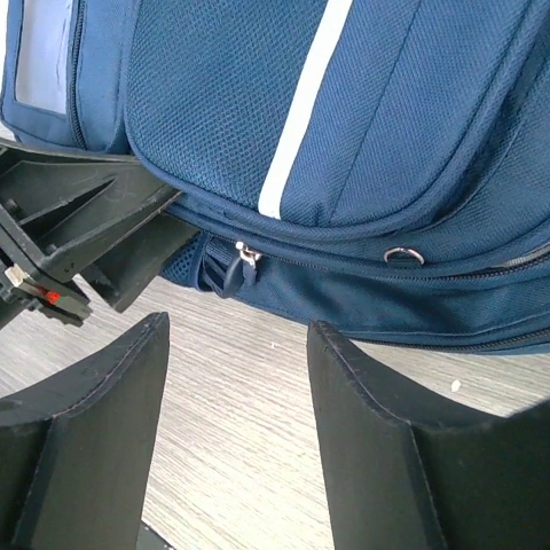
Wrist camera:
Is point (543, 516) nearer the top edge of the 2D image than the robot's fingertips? No
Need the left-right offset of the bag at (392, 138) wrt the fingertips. Right: 4.6 cm
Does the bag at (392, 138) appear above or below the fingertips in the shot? Above
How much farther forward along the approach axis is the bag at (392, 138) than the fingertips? 3.3 cm
